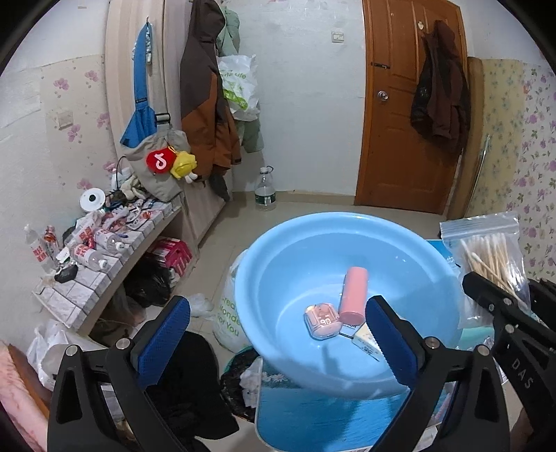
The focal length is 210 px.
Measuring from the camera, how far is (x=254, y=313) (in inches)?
7.34

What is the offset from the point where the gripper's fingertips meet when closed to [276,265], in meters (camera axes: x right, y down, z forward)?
(-0.001, 0.005, 0.149)

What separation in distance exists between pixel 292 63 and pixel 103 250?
5.006 ft

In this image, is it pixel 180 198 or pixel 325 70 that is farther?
pixel 325 70

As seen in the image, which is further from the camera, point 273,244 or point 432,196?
point 432,196

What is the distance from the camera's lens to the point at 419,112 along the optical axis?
107.2 centimetres

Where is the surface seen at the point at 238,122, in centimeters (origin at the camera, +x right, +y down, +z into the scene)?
(-21.7, -62.6, 105.0)

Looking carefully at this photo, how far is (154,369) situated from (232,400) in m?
0.525

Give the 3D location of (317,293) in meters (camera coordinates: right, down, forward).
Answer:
(0.061, 0.089, 0.311)

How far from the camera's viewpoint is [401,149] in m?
1.344

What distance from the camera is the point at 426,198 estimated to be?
5.009 ft

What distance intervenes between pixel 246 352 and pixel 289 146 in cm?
139.5

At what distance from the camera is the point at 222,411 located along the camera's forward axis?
479 mm

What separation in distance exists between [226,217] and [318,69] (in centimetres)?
128.8

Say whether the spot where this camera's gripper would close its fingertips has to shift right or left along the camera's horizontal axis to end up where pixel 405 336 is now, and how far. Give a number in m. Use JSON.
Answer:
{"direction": "right", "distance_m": 0.052}

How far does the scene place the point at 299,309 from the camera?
0.952ft

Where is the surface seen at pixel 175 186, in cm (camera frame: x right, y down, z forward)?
(-45.5, -21.6, 85.8)

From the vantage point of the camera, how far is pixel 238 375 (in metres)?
0.517

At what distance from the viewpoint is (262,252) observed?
0.261 m

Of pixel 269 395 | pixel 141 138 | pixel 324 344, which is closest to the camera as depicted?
pixel 269 395

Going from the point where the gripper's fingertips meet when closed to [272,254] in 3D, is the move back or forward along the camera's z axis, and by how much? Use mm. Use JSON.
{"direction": "forward", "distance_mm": 147}

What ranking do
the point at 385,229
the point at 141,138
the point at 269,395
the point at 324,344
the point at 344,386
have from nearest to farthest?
the point at 344,386 → the point at 269,395 → the point at 324,344 → the point at 385,229 → the point at 141,138

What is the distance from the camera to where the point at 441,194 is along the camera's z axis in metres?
1.477

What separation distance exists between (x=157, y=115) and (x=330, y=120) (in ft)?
3.738

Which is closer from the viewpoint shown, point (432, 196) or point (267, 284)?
point (267, 284)

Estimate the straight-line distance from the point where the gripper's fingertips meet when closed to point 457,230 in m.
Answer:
0.155

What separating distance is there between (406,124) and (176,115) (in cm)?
150.8
